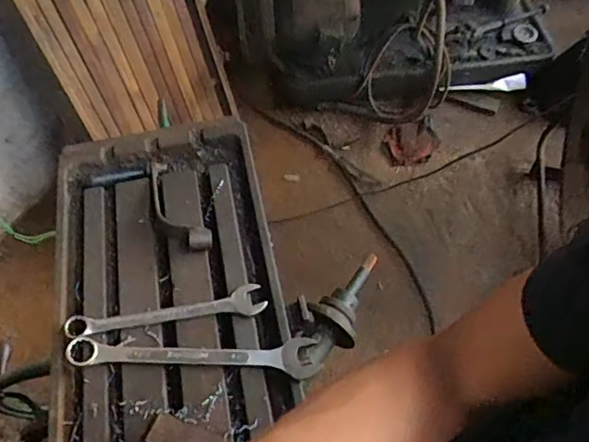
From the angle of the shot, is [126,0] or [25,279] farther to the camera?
[25,279]

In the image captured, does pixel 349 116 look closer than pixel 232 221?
No

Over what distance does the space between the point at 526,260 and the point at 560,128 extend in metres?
0.486

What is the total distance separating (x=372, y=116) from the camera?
1.984m

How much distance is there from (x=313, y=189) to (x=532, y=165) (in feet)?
2.481

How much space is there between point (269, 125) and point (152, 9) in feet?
2.013

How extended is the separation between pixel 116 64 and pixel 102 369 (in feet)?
3.314

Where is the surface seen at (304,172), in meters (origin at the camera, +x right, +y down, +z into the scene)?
(0.034, -0.163, 1.842)

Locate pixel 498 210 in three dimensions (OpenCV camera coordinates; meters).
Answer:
(0.672, -0.036, 1.846)

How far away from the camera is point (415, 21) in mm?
2022

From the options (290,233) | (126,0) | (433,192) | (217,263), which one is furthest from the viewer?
(433,192)

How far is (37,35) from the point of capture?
1.188 m

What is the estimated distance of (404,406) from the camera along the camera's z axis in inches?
14.56

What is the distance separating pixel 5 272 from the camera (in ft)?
5.472

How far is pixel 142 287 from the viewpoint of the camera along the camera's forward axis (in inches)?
25.32

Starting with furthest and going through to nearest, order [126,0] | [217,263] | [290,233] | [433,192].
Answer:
[433,192], [290,233], [126,0], [217,263]

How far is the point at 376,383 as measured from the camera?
37.2cm

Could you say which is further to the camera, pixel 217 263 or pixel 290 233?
pixel 290 233

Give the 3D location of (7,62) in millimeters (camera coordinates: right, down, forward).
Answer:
(-820, -455, 1497)

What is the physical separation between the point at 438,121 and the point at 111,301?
1.696 metres

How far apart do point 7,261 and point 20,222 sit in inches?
5.22

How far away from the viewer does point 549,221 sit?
1899mm

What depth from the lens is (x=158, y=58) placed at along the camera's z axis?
146.1 centimetres
